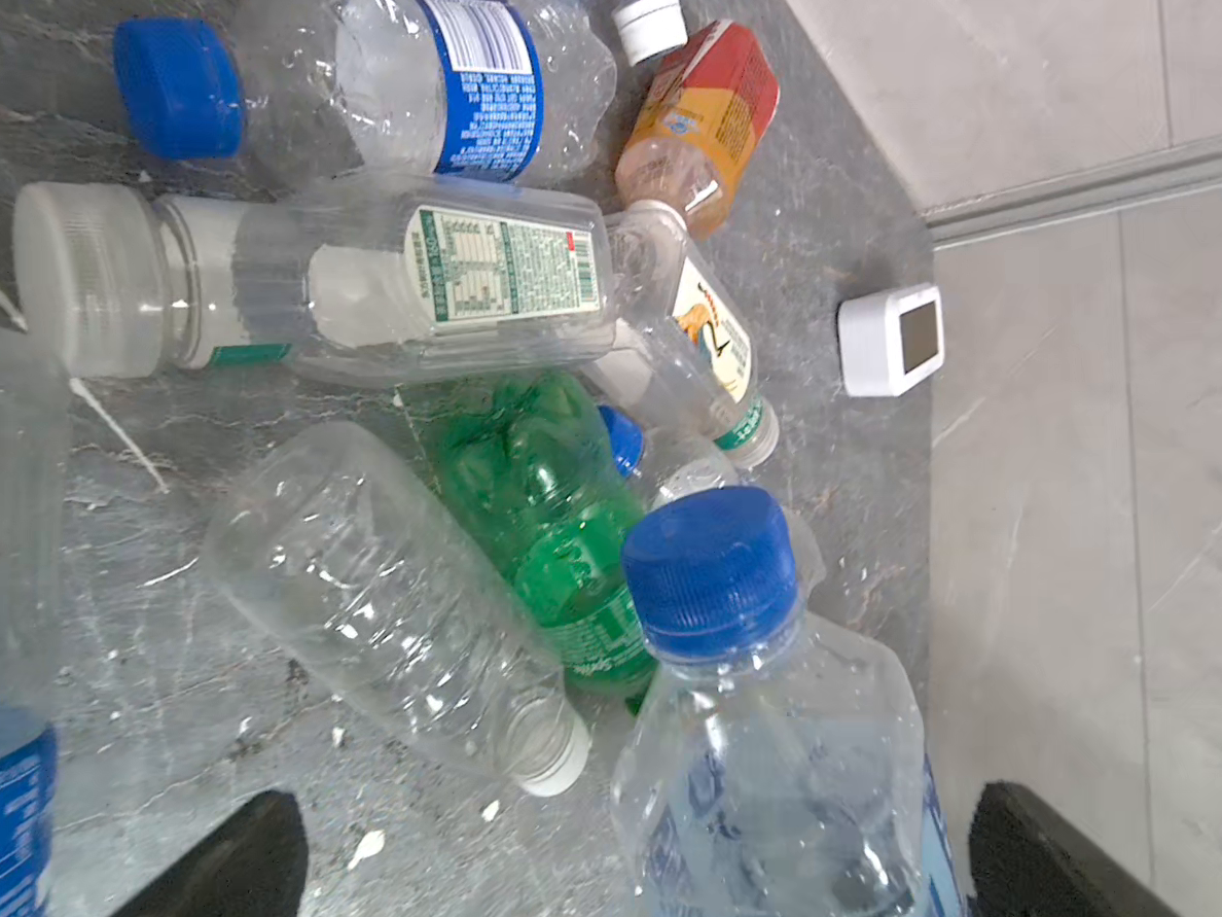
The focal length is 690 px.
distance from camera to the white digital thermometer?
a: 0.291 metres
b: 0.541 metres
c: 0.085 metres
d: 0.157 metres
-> b
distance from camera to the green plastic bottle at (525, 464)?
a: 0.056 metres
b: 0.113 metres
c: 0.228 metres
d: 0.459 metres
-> c
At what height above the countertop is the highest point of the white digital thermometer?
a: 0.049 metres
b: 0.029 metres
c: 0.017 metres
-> a
